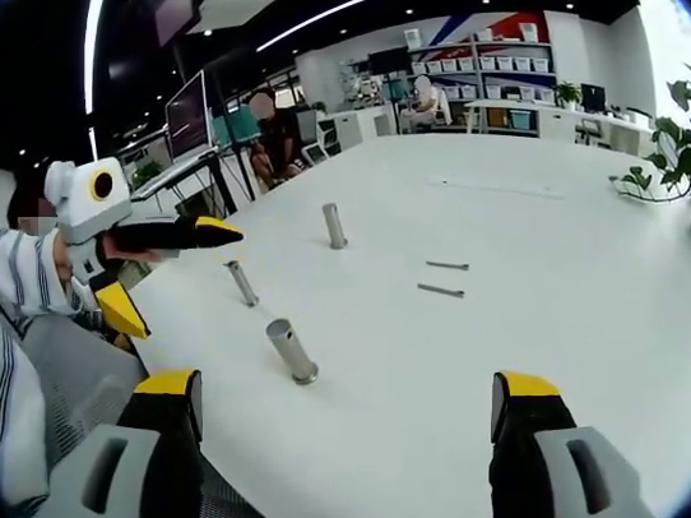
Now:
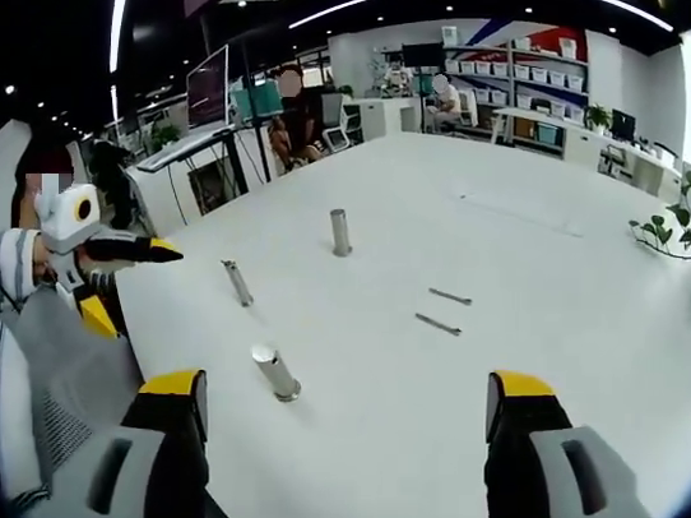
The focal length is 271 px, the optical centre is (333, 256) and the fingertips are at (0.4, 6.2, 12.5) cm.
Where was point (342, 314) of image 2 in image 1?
[346, 297]
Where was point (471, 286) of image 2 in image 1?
[465, 254]
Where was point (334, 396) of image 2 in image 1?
[351, 371]
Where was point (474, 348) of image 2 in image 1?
[478, 309]
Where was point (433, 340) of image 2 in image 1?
[437, 307]
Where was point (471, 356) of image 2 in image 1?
[475, 318]
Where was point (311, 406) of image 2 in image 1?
[328, 386]
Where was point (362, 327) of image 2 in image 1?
[368, 304]
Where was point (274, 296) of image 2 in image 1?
[279, 292]
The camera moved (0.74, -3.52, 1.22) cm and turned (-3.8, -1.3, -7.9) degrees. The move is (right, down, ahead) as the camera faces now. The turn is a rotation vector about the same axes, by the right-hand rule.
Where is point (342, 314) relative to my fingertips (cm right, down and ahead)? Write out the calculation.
In image 1: (346, 297)
Lens distortion: small
With the camera's turn undone = (346, 297) rotated by (3.8, 1.3, 7.9) degrees = (348, 281)
Parallax in y = 281 - 314 = -33 px
Pixels from centre = 281 - 256 = 25 px
Depth = (focal length · move down - pixels from centre · move ahead) / parallax = (271 · (-3.52) - 25 · 1.22) / (-33) = (-953.92 - 30.5) / (-33) = -984.42 / (-33) = 29.8 cm
Right of the camera ≈ 0.9 cm
Down from the camera ≈ 6.5 cm
From the fingertips = (right, down, depth) - fingertips = (0.9, 6.5, 29.8) - (0.4, 6.2, 12.5) = (0.5, 0.3, 17.3) cm
Would closing now pinch that exact spot? no
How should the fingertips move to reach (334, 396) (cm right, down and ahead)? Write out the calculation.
In image 1: (351, 371)
Lens distortion: too large to triangulate
Depth by eye ≈ 21.2 cm
Right of the camera ≈ 0.1 cm
Down from the camera ≈ 12.1 cm
From the fingertips = (right, down, depth) - fingertips = (0.1, 12.1, 21.2) - (0.4, 6.2, 12.5) = (-0.3, 5.9, 8.7) cm
Would closing now pinch that exact spot? no
